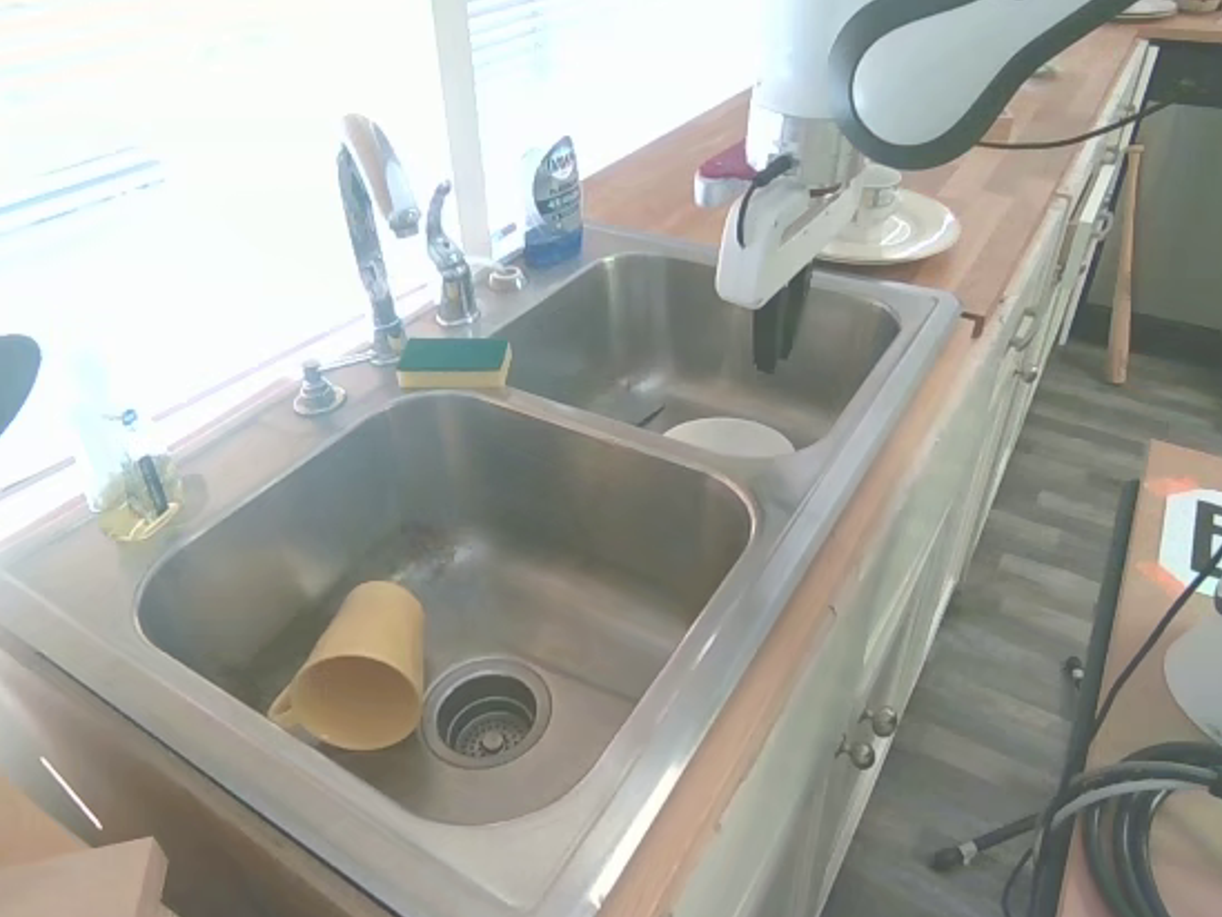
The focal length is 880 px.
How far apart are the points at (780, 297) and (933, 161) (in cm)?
19.8
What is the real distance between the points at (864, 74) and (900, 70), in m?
0.020
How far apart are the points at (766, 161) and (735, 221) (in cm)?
5.8
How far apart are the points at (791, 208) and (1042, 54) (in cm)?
19.8
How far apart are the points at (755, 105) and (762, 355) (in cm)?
20.7
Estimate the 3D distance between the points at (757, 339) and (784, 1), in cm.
26.5
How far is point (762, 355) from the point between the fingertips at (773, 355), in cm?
2.5
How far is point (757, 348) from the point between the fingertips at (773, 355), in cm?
3.0
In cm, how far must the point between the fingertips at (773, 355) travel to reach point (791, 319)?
3.5
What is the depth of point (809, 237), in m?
0.686
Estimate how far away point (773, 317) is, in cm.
71.2
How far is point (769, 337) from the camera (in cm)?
72.9
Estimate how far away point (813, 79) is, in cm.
59.4
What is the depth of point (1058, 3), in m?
0.449
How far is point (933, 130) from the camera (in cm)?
49.3
